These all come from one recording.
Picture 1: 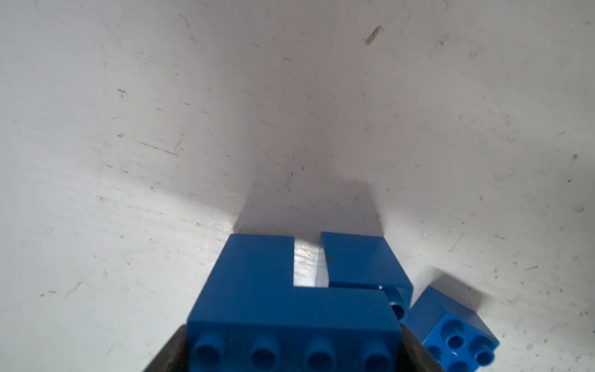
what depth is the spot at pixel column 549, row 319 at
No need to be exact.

Looks like 15 cm.

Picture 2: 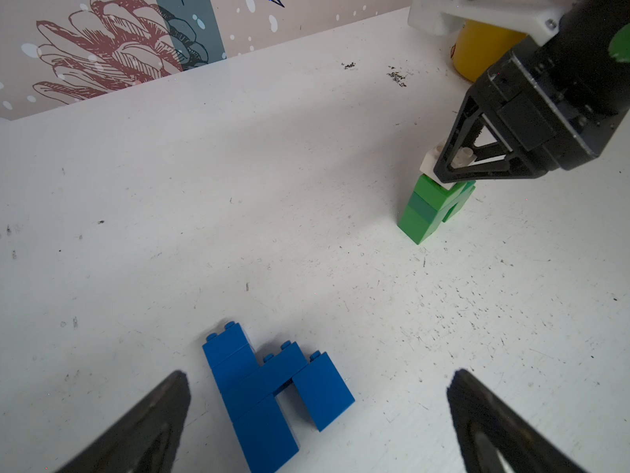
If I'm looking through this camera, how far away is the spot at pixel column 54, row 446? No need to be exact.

21 cm.

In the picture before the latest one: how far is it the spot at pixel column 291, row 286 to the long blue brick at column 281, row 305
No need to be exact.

They're about 1 cm apart.

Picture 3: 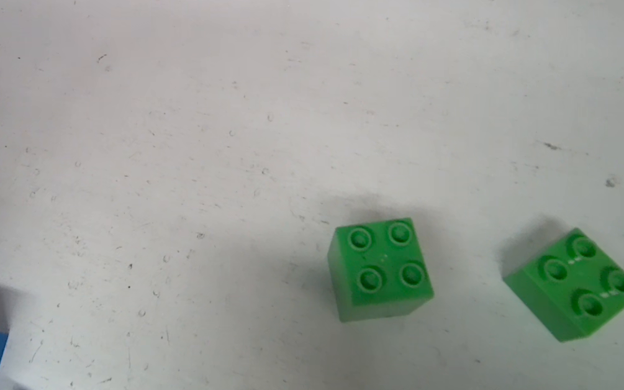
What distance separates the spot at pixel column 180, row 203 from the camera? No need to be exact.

Looks like 23 cm.

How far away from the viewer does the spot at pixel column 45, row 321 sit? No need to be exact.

I'd say 20 cm.

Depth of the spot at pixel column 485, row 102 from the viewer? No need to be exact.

Roughly 27 cm.

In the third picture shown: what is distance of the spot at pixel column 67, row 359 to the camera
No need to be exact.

I'd estimate 19 cm.

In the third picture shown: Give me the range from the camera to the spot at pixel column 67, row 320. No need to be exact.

Its depth is about 20 cm.

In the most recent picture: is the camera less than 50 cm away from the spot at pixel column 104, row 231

yes

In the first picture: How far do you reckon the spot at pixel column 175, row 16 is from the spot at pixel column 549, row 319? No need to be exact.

roughly 23 cm

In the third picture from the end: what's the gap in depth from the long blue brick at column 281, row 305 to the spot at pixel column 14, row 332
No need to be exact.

7 cm behind.

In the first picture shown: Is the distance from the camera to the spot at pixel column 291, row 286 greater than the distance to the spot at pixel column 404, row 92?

no

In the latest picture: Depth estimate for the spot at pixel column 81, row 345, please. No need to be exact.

The spot at pixel column 81, row 345 sits about 19 cm away.

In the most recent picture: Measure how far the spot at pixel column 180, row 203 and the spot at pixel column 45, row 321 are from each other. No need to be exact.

~9 cm

